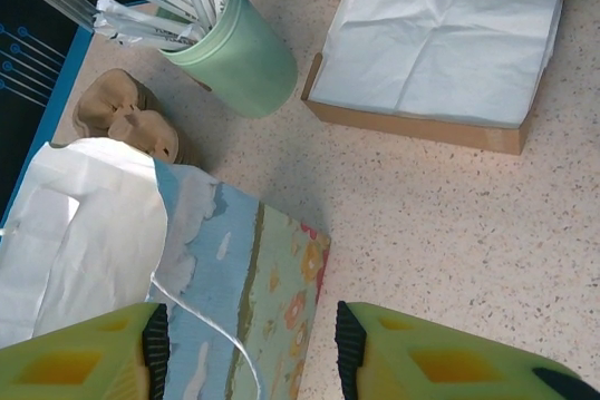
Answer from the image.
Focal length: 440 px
Question: If this photo were flipped top-to-bottom, would the brown cardboard carrier be to the right or left of the mint-green cup?
Answer: right

Question: Would the brown cardboard carrier appear on the right or left if this photo were shown mirrored?
Answer: left

